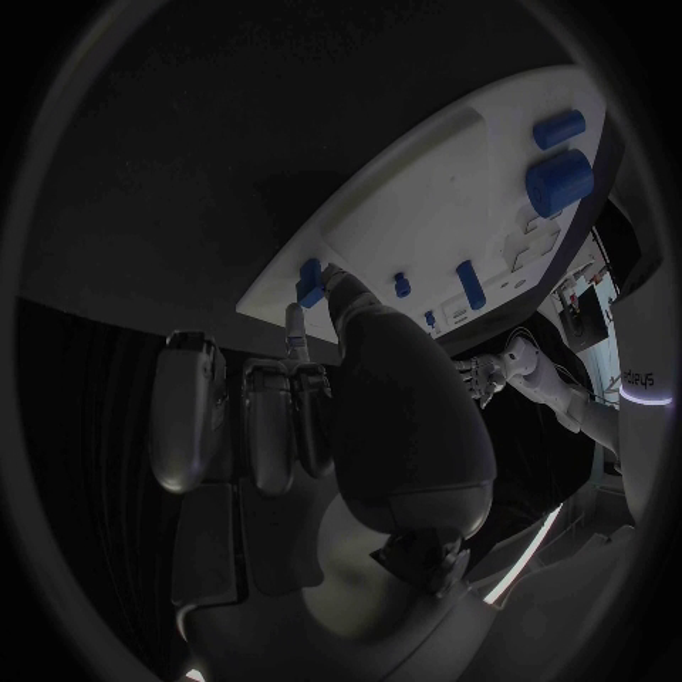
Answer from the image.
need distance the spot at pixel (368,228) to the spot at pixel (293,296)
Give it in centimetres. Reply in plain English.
The distance is about 9.5 cm.
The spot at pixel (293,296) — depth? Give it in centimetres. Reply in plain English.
I'd estimate 17.9 cm.
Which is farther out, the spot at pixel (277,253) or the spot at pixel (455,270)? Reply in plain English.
The spot at pixel (455,270).
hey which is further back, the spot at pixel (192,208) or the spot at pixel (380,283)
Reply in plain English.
Looks like the spot at pixel (380,283).
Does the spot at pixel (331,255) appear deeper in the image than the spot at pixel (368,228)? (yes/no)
Yes
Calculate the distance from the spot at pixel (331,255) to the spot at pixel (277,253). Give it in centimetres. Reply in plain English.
They're about 4.3 cm apart.
